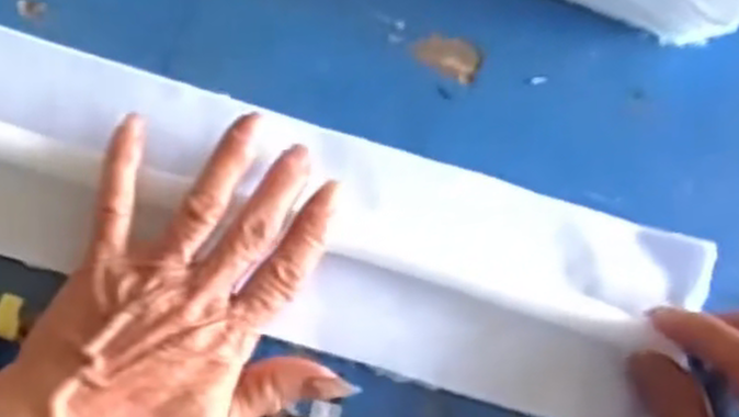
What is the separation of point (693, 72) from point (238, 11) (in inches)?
8.31

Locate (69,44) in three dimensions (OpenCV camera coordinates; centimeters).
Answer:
(-12.7, -7.0, 34.9)

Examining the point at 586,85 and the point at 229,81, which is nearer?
the point at 229,81

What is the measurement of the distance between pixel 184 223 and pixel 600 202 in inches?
7.53

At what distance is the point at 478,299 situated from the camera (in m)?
0.368

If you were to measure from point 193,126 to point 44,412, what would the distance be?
0.448 feet

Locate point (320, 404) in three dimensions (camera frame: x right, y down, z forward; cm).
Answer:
(-2.0, 8.0, 34.0)

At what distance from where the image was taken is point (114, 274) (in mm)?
304

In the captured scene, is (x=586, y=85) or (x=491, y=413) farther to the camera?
(x=586, y=85)

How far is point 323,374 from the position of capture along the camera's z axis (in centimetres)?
32.4

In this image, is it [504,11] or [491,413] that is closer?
[491,413]

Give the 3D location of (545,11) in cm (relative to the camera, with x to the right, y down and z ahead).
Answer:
(7.6, -8.7, 42.4)

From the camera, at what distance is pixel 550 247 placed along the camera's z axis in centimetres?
38.6

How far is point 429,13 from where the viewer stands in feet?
1.321

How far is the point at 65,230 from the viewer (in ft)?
1.058

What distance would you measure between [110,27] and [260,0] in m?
0.067

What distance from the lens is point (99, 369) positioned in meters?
0.286

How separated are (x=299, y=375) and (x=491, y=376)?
0.088m

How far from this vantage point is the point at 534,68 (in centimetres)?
41.1

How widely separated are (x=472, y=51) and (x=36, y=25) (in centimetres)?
19.2

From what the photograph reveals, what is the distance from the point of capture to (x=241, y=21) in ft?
1.226
